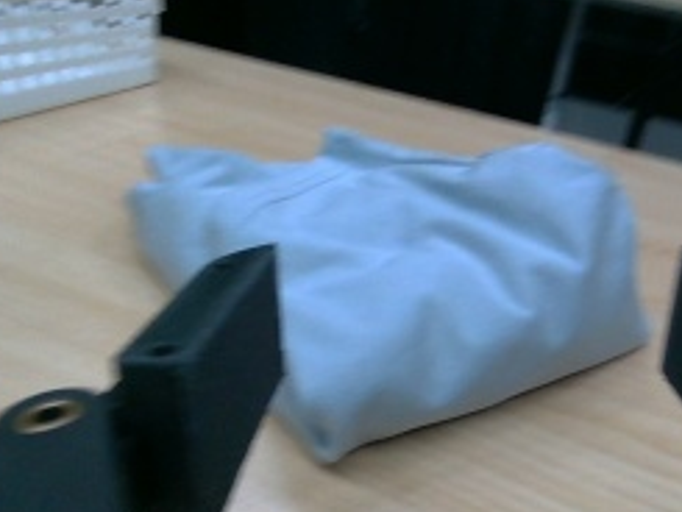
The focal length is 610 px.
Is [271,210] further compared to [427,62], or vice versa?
[427,62]

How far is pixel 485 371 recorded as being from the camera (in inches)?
7.62

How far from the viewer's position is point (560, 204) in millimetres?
216

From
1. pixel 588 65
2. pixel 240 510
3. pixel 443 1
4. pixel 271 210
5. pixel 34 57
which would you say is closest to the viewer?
pixel 240 510

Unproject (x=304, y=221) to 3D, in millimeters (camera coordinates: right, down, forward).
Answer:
(-13, -13, 231)

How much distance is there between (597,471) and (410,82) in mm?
2123

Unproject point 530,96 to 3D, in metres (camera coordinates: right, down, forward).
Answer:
(0.687, -0.580, 2.127)

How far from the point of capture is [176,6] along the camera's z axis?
145.7 centimetres

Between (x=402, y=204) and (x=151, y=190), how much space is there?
109 mm

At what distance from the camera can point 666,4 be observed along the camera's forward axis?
4.098 ft

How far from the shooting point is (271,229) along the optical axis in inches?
8.77

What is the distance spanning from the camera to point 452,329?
7.54 inches

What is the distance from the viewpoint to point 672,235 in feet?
1.187

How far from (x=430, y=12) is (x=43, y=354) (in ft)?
6.919

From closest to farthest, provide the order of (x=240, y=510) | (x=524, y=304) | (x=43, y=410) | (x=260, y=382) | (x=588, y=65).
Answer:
(x=43, y=410) < (x=260, y=382) < (x=240, y=510) < (x=524, y=304) < (x=588, y=65)

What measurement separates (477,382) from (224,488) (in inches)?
5.13

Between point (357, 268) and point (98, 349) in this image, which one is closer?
point (357, 268)

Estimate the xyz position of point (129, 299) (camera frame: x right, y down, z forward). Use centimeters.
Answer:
(-8.6, 1.8, 26.0)

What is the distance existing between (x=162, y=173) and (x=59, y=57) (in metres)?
0.196

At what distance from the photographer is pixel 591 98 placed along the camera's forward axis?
1.920 metres

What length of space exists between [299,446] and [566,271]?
0.106m

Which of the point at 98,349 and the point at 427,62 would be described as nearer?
the point at 98,349

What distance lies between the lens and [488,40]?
2.110 meters
